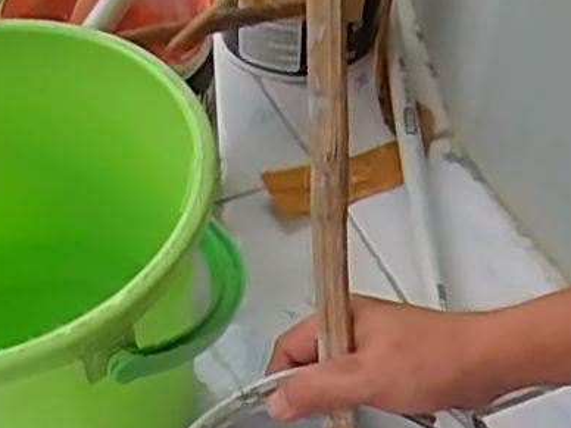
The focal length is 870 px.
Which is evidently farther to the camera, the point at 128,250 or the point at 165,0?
the point at 165,0

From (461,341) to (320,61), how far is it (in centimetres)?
15.1

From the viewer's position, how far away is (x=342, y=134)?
432 mm

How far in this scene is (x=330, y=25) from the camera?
0.424 metres

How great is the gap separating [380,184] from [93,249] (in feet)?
0.955

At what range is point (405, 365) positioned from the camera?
418mm

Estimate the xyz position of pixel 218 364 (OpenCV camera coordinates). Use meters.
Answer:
(-0.054, 0.121, 0.692)

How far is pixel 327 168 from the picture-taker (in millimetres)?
433

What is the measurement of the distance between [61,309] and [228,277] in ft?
0.676

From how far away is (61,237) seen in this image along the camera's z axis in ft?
2.171

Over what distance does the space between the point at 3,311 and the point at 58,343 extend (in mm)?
315

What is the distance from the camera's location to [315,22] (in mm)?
433

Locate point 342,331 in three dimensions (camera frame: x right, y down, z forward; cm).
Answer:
(2.8, 6.0, 44.0)

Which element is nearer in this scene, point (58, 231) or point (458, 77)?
point (58, 231)

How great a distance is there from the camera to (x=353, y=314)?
44.6cm

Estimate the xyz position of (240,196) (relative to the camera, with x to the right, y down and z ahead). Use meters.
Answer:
(-0.043, -0.016, 0.820)

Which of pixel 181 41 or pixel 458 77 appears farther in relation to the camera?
pixel 458 77

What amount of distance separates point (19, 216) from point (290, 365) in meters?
0.285

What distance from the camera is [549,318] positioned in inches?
16.44

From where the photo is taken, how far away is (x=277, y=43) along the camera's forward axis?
0.908m

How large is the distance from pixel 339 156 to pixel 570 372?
0.494 ft
